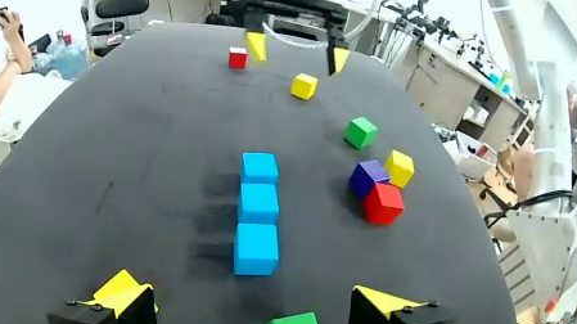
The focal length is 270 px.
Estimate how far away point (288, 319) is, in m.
0.160
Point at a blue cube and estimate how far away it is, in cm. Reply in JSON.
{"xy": [255, 248], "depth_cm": 19.2}
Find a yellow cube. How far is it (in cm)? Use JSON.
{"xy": [400, 165], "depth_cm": 28.8}
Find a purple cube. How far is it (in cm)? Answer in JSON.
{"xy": [369, 172], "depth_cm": 26.8}
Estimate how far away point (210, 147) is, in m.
0.303
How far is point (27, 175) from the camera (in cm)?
23.3
